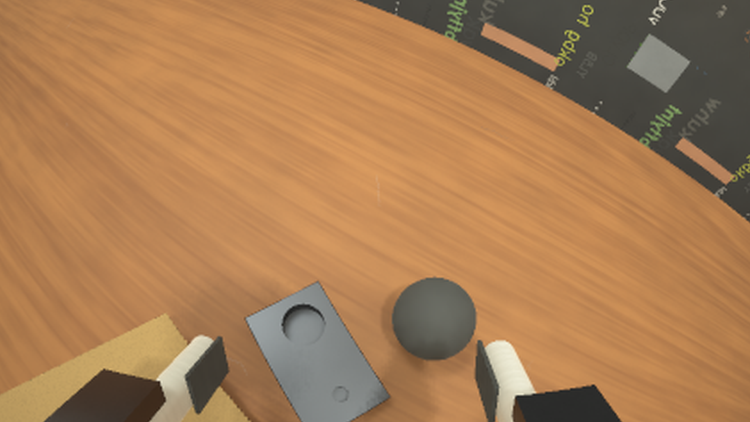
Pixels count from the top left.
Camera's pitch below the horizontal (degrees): 60
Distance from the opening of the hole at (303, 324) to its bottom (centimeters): 0.9
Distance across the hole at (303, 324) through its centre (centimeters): 2.1
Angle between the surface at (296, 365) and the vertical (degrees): 90
